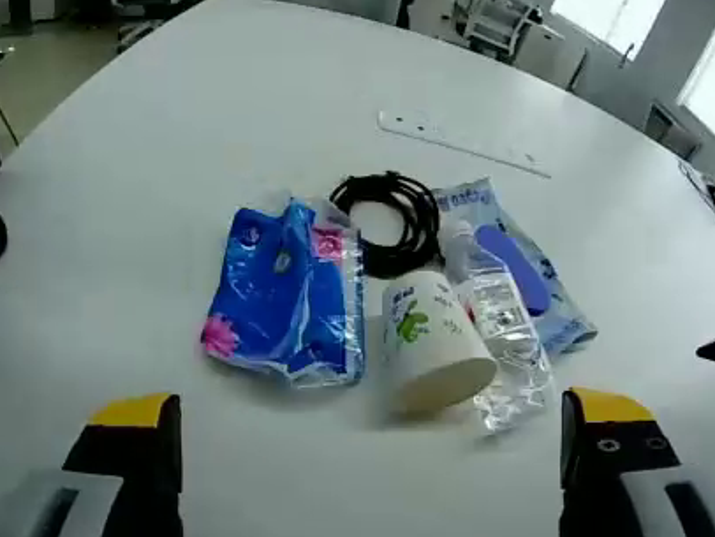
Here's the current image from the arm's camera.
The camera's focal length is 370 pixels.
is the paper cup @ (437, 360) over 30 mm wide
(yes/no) Yes.
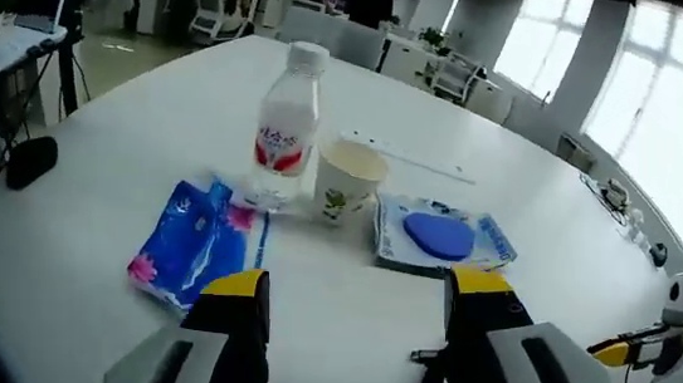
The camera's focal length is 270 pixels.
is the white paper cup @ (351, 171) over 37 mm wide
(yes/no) Yes.
